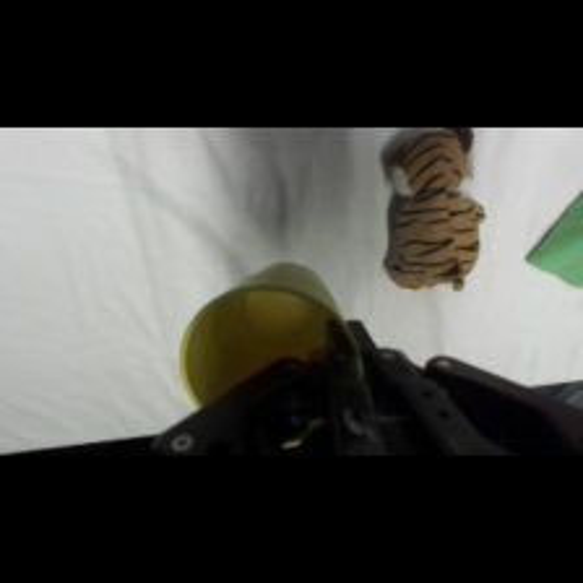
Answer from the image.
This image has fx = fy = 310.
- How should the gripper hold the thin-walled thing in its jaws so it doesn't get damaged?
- Grip it gently by the rim or wall, without squeezing hard enough to bend it.
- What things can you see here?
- Yellow cup, striped plush toy, green item, white cloth, black gripper
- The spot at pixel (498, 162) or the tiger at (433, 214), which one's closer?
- the tiger at (433, 214)
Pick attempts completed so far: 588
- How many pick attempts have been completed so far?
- So far, 588 pick attempts have been completed.
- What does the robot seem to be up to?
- Gripping or moving a cup
